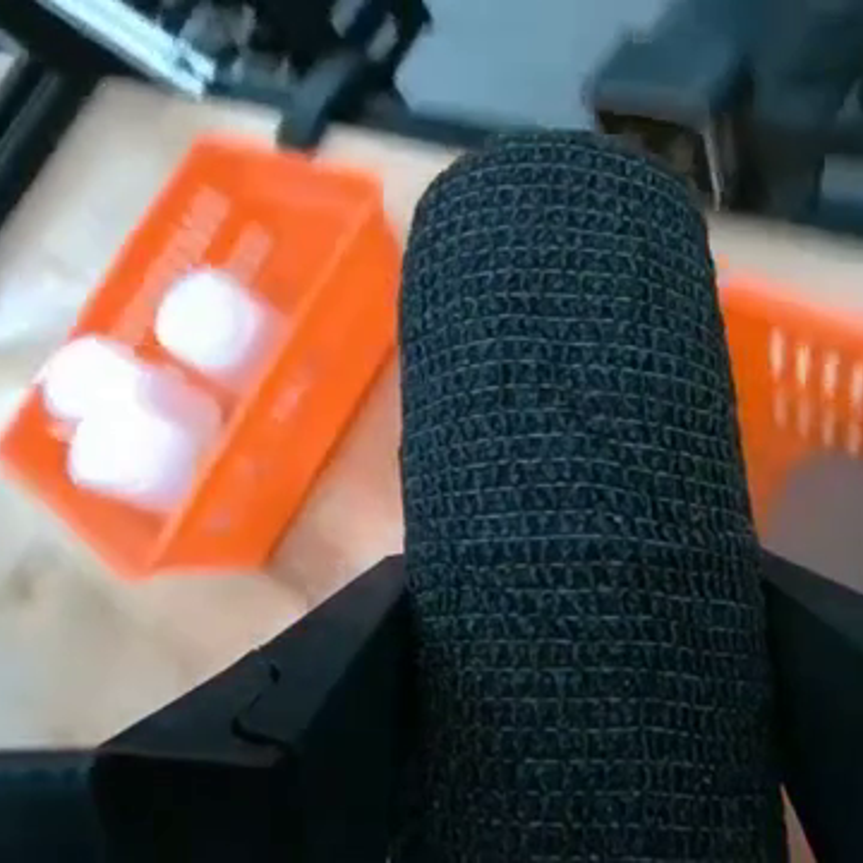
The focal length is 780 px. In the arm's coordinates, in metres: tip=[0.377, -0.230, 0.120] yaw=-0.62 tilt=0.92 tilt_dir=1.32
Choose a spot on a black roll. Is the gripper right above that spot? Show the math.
Black roll: at (576, 480)
Going straight down, the gripper lands at: (576, 575)
Offset right in the image ≈ 0.010 m
Offset up in the image ≈ 0.001 m
Image right, in the arm's axes = (cos(yaw), sin(yaw)) = (cos(-0.62), sin(-0.62)) = (0.814, -0.581)
Image up, in the arm's axes = (-sin(yaw), cos(yaw)) = (0.581, 0.814)
Move = offset right * image right + offset up * image up = 0.010 * (0.814, -0.581) + 0.001 * (0.581, 0.814) = (0.009, -0.005) m
Target = tip + move = (0.377, -0.230) + (0.009, -0.005) = (0.386, -0.235) m
Length of the move = sqrt(0.009^2 + (-0.005)^2) = 0.010 m
Lined up (within 0.02 m)? 0.010 < 0.02, so yes
